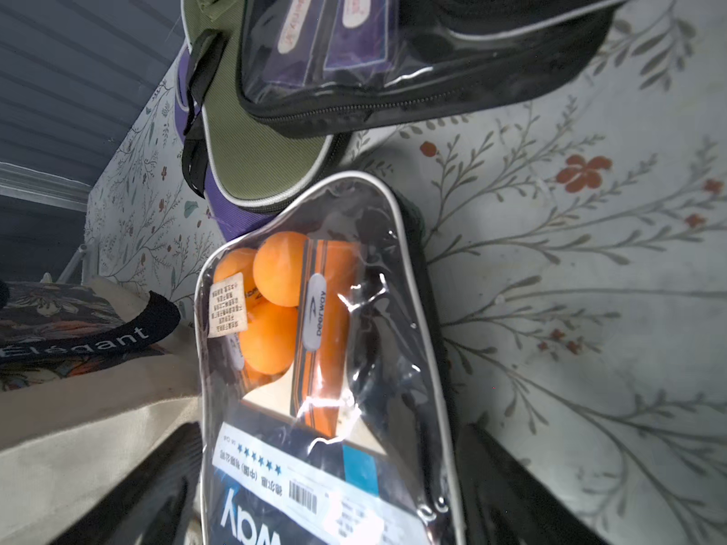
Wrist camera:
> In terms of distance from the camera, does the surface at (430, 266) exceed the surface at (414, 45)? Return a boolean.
true
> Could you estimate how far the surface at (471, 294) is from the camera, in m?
0.140 metres
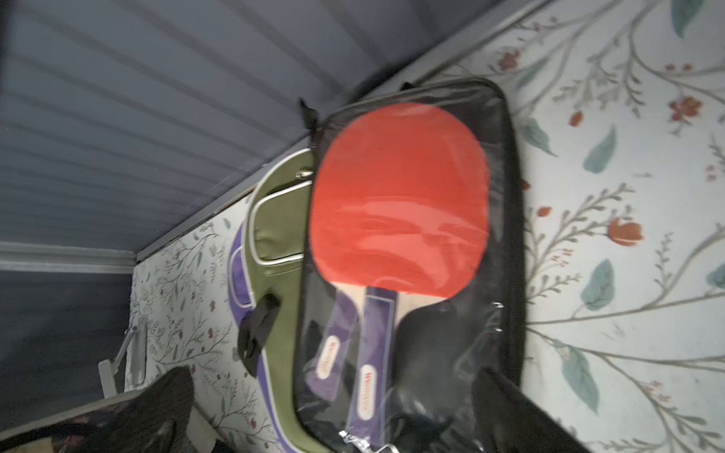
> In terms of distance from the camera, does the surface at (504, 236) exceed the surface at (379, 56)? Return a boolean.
false
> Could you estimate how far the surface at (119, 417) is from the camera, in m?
0.067 metres
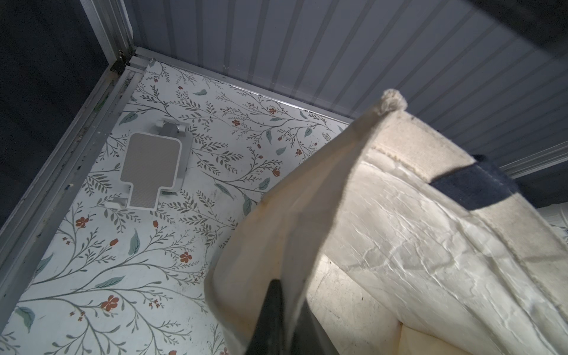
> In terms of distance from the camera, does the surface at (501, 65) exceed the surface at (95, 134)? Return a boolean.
true
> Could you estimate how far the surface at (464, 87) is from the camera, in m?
0.483 metres
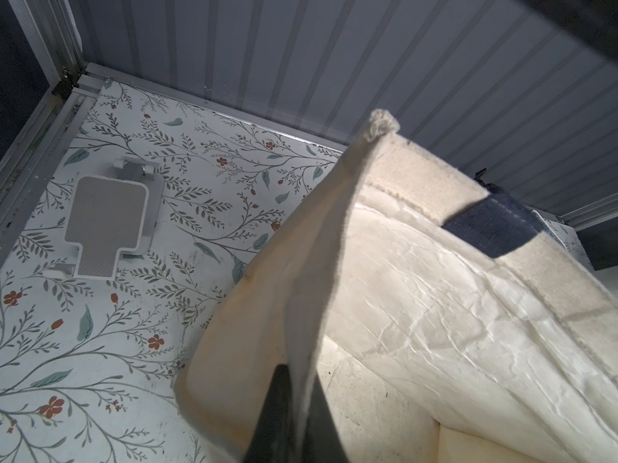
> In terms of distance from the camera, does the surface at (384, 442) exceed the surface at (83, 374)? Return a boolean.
true
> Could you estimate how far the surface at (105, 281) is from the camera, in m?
0.274 metres
